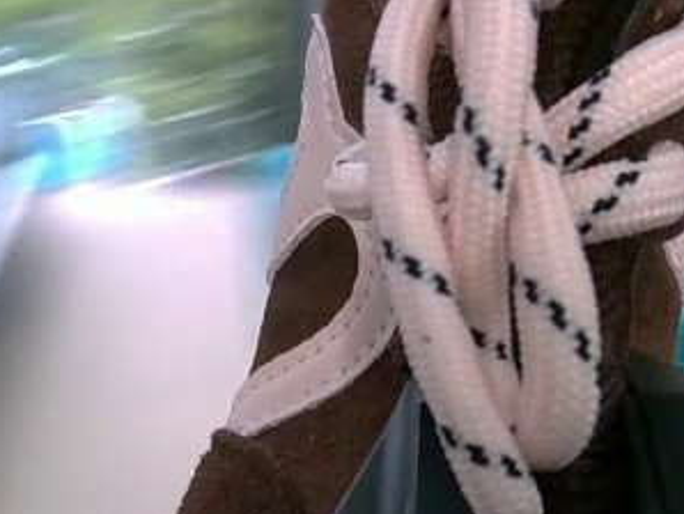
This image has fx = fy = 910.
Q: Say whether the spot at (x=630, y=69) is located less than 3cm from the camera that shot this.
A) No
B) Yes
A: A
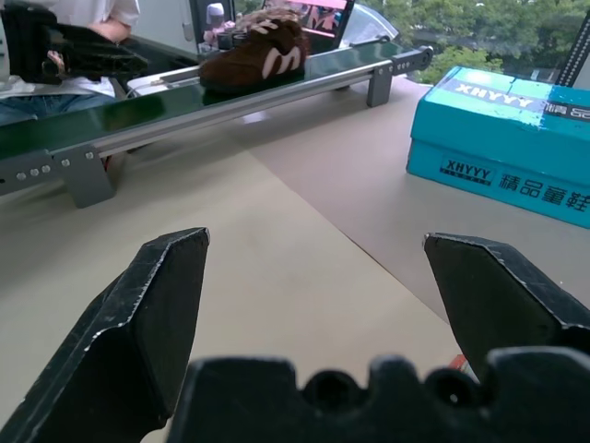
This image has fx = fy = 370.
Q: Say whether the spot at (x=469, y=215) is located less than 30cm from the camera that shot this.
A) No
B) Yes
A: A
